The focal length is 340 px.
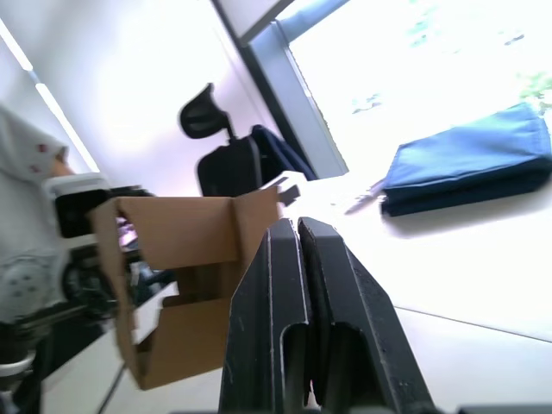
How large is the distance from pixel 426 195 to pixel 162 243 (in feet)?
1.41

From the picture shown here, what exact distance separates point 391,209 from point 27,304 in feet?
1.59

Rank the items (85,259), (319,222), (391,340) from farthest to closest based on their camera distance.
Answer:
(85,259) → (319,222) → (391,340)

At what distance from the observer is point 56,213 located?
24.9 centimetres

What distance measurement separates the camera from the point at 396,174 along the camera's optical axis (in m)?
0.57

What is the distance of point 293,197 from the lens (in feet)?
2.78

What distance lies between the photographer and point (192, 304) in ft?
0.60

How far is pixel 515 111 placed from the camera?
0.53m

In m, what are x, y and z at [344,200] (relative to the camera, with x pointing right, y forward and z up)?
(0.127, 0.657, 0.016)

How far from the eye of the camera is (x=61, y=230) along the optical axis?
0.831 ft

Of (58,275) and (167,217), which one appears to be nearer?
(167,217)

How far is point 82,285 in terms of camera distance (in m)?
0.27

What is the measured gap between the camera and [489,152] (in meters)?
0.47

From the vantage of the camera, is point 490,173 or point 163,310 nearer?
point 163,310

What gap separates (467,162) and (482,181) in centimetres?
4.7

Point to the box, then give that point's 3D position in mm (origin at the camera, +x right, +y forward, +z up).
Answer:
(189, 258), at (-48, 179, -26)

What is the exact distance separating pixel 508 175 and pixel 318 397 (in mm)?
455

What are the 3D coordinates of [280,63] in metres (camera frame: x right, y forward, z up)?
(0.003, 1.160, 0.508)
